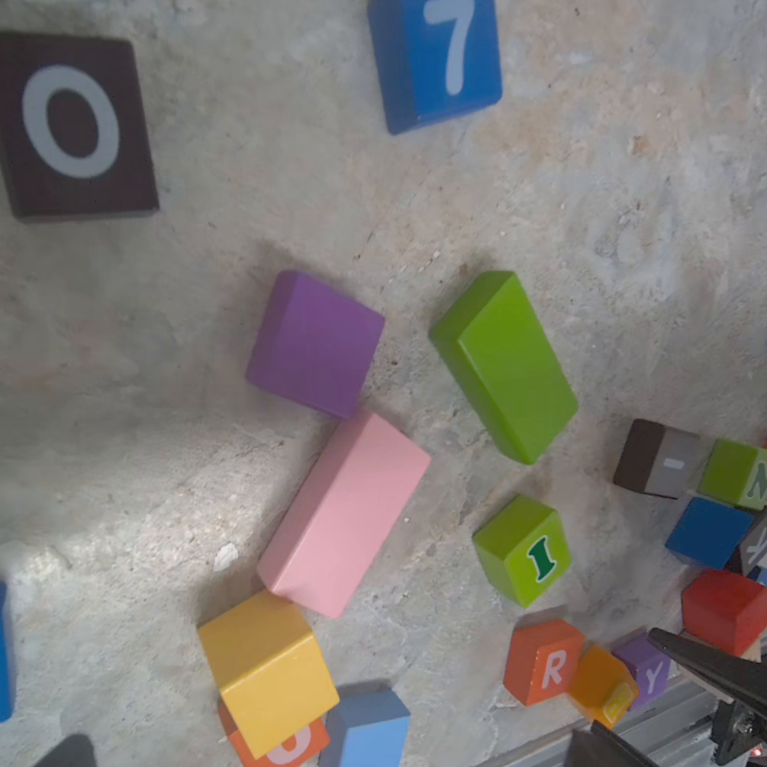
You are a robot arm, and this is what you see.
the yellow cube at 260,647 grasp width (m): 0.028
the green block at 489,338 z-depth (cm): 16.1
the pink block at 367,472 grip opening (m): 0.031
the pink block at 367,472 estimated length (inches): 2.3
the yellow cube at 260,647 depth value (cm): 14.5
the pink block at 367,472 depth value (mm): 154
